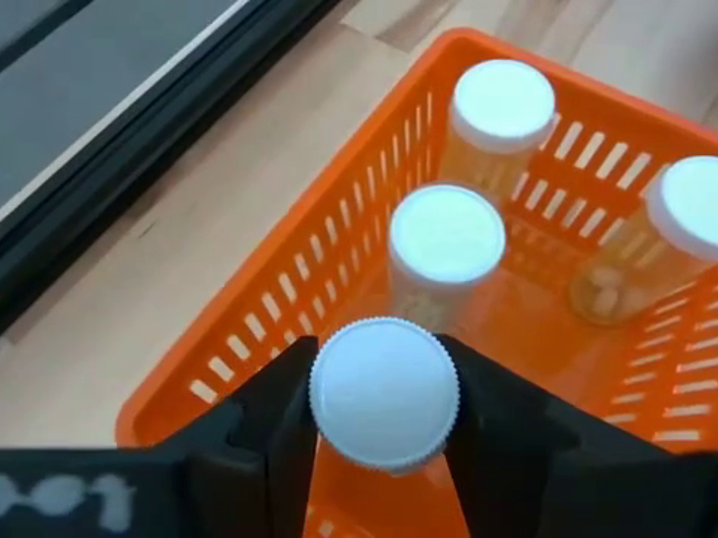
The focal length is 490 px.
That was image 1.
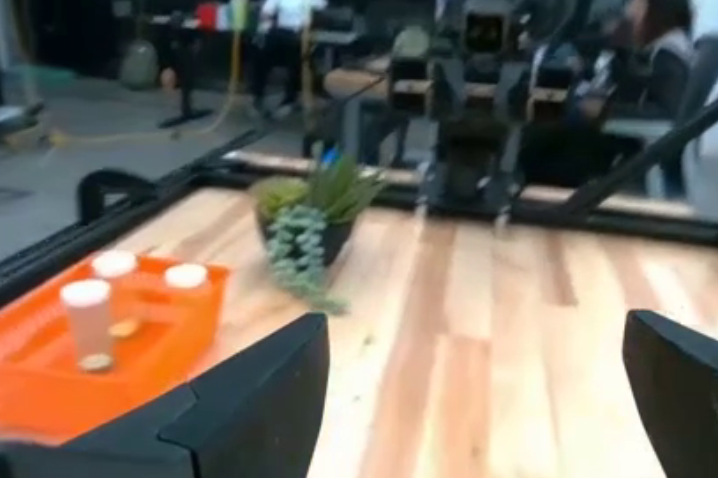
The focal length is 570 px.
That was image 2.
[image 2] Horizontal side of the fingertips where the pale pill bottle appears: left
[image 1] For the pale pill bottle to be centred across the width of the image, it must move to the left.
